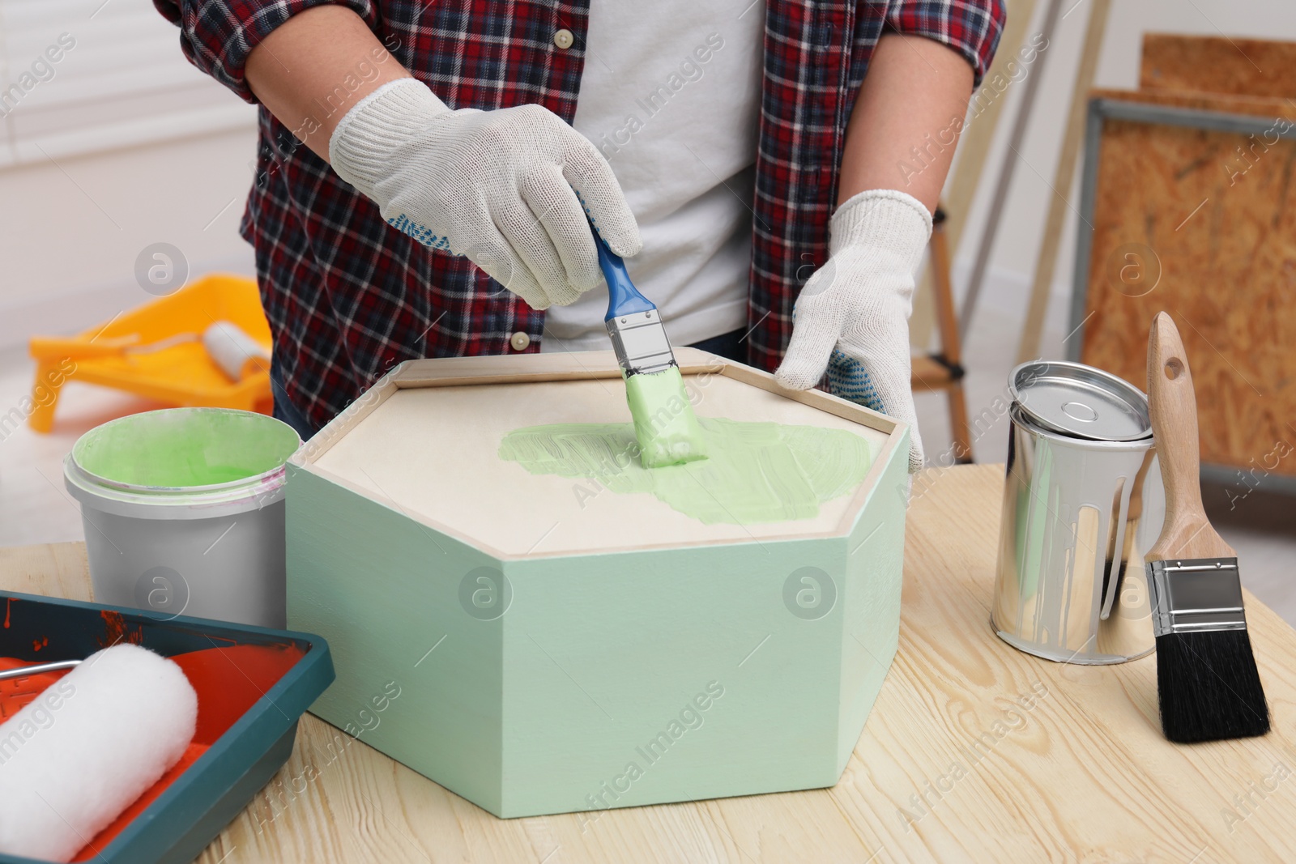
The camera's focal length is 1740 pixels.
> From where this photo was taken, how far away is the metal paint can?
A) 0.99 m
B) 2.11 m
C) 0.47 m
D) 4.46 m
A
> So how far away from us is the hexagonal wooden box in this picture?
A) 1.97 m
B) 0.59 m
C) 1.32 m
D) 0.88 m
D
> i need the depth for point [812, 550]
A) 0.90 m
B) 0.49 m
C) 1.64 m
A
